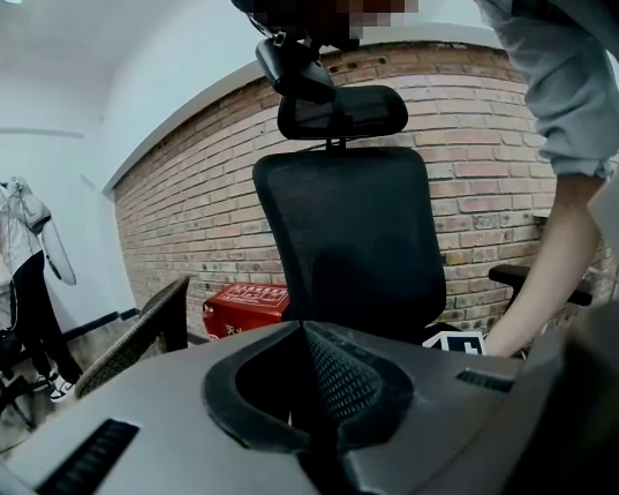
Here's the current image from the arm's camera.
front-most of the spot at (238, 203), the spot at (442, 184) = the spot at (442, 184)
depth at the spot at (369, 231) = 43 centimetres
farther of the spot at (291, 314) and the spot at (180, 149) = the spot at (180, 149)
distance camera to the spot at (407, 257) = 43 centimetres
measured depth of the spot at (300, 245) = 41 centimetres
range the spot at (407, 257) to the spot at (291, 314) = 32 centimetres
